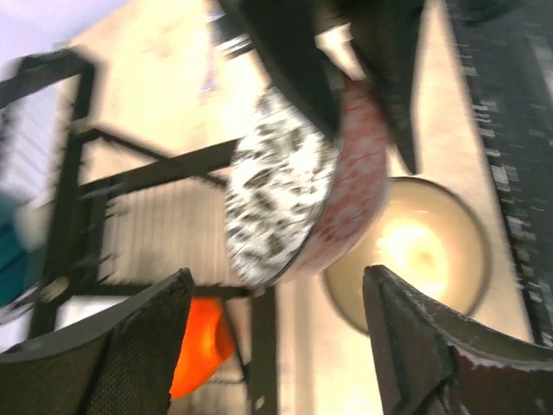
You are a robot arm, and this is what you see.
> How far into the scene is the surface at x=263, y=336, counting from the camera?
The surface at x=263, y=336 sits about 0.340 m away.
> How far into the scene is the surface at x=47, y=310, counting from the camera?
The surface at x=47, y=310 sits about 0.197 m away.
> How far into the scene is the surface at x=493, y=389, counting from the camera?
The surface at x=493, y=389 sits about 0.057 m away.
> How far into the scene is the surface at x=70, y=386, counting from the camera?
The surface at x=70, y=386 sits about 0.072 m away.
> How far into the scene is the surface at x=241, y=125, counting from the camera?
The surface at x=241, y=125 sits about 0.489 m away.
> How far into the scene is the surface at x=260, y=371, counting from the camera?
The surface at x=260, y=371 sits about 0.328 m away.
